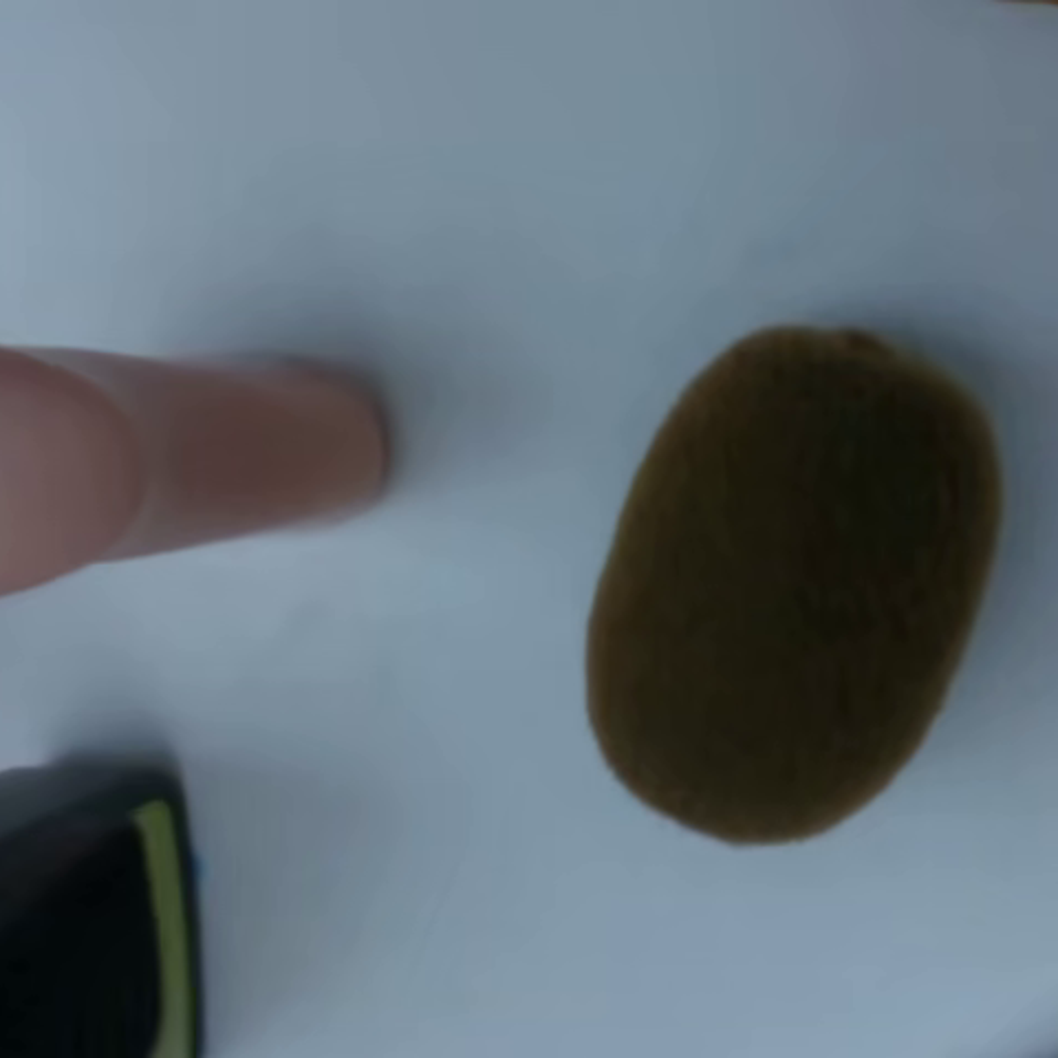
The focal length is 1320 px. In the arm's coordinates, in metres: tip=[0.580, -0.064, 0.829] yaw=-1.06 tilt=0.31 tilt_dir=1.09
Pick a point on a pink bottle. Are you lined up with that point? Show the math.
Pink bottle: pixel (113, 463)
Where the gripper would land: (736, 696)
Offset right in the picture ≈ -0.067 m
Offset up in the picture ≈ 0.035 m
Picture right, in the arm's axes = (cos(yaw), sin(yaw)) = (cos(-1.06), sin(-1.06)) = (0.489, -0.872)
Picture up, in the arm's axes = (-sin(yaw), cos(yaw)) = (0.872, 0.489)
Move = offset right · picture right + offset up · picture up = -0.067 · (0.489, -0.872) + 0.035 · (0.872, 0.489) = (-0.002, 0.076) m
New position = tip + move = (0.580, -0.064) + (-0.002, 0.076) = (0.578, 0.012) m
Length of the move = √((-0.002)² + 0.076²) = 0.076 m
Lined up (within 0.02 m)? 0.076 ≥ 0.02, so no
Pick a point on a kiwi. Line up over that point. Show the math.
Kiwi: pixel (796, 585)
Where the gripper would land: (736, 696)
Offset right in the picture ≈ 0.007 m
Offset up in the picture ≈ 0.015 m
Picture right, in the arm's axes = (cos(yaw), sin(yaw)) = (cos(-1.06), sin(-1.06)) = (0.489, -0.872)
Picture up, in the arm's axes = (-sin(yaw), cos(yaw)) = (0.872, 0.489)
Move = offset right · picture right + offset up · picture up = 0.007 · (0.489, -0.872) + 0.015 · (0.872, 0.489) = (0.017, 0.001) m
New position = tip + move = (0.580, -0.064) + (0.017, 0.001) = (0.597, -0.063) m
Length of the move = √(0.017² + 0.001²) = 0.017 m
Lined up before the move (within 0.02 m)? 0.017 < 0.02, so yes
